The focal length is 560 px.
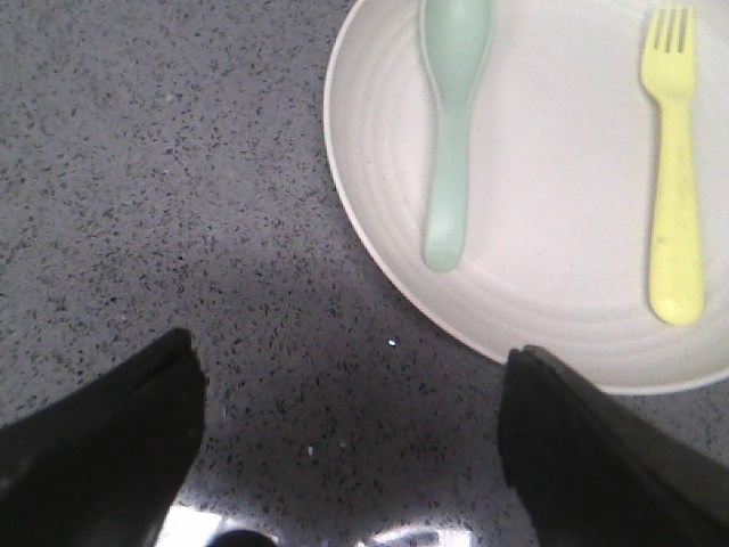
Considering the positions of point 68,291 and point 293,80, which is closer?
point 68,291

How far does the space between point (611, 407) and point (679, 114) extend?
0.23m

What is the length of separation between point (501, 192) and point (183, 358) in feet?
0.62

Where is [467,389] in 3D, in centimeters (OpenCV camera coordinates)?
(4.1, 5.7, 22.7)

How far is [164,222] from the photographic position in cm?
24.4

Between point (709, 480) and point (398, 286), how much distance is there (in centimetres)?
15.4

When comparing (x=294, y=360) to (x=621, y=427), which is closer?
(x=621, y=427)

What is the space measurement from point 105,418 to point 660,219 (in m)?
0.24

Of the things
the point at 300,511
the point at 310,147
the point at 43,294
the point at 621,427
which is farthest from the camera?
the point at 310,147

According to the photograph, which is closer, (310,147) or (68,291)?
(68,291)

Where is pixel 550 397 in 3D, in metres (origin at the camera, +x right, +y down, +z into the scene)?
(0.030, 0.024, 0.092)

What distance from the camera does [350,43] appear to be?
248 mm

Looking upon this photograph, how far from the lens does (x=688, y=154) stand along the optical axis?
25.8 cm

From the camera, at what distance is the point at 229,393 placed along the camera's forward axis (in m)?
0.22

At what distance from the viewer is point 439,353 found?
0.760ft

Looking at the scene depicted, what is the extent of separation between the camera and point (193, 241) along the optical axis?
242 mm

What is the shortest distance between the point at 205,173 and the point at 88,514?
19.4 centimetres

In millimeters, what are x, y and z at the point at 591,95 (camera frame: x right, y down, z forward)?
(112, -76, 279)

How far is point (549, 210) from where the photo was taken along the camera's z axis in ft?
0.84

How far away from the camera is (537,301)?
242mm

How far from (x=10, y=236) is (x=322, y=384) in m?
0.15

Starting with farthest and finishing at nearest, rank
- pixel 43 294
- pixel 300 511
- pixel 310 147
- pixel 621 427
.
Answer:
1. pixel 310 147
2. pixel 43 294
3. pixel 300 511
4. pixel 621 427

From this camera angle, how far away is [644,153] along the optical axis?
0.27 meters
